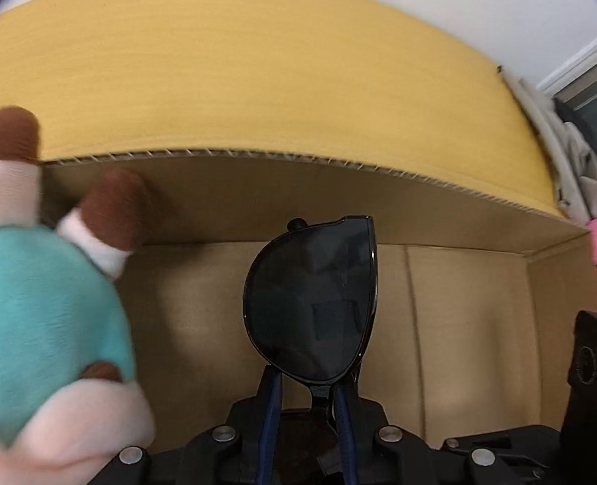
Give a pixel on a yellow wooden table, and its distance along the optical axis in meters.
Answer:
[230,72], 0.235 meters

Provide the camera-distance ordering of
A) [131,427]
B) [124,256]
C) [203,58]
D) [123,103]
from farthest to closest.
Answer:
1. [203,58]
2. [123,103]
3. [124,256]
4. [131,427]

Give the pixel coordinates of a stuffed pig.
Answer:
[20,307]

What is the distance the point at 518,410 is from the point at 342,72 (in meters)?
0.366

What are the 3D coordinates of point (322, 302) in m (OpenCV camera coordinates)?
(0.009, 0.022, 0.111)

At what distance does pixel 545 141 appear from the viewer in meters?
0.377

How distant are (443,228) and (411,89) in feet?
0.703

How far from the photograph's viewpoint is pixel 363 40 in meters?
0.324

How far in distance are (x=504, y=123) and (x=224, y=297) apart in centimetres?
47.5

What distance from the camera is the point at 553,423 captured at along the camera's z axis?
0.595 feet

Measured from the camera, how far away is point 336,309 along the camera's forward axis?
0.354 feet

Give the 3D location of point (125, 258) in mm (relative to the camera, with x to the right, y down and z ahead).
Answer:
(-62, 4, 97)

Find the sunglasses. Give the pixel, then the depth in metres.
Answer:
[309,302], 0.113 metres

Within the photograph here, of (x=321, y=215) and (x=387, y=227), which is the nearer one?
(x=321, y=215)

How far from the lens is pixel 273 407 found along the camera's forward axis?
0.085 metres

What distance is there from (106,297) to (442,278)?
0.687ft

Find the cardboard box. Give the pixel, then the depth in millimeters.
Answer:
(255, 159), 103 millimeters

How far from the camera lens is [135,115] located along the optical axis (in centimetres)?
19.5

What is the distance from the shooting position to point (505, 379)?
0.652ft

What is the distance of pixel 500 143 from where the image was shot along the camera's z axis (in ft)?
1.117

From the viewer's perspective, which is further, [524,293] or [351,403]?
[524,293]
